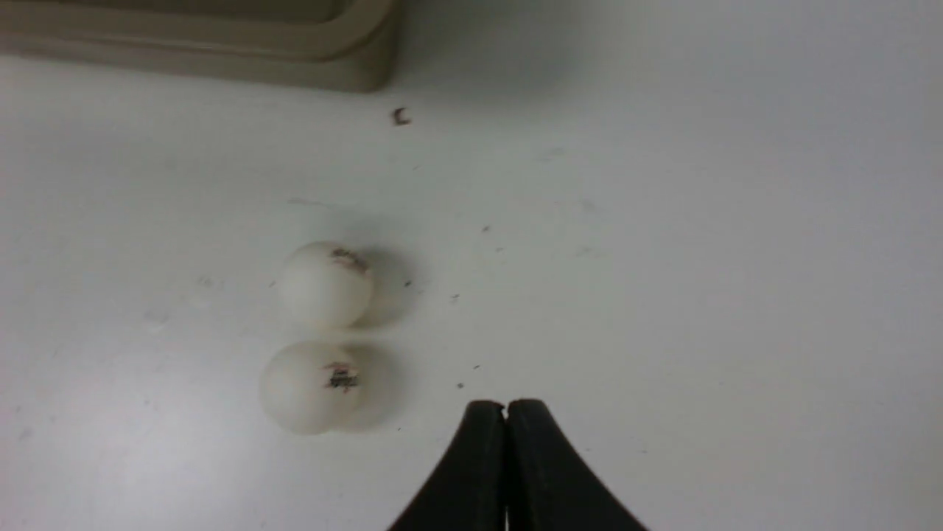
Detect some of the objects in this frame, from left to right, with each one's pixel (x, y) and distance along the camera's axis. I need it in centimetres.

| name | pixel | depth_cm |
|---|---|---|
| white ping pong ball | [310, 387] | 26.7 |
| white ping pong ball | [322, 285] | 27.9 |

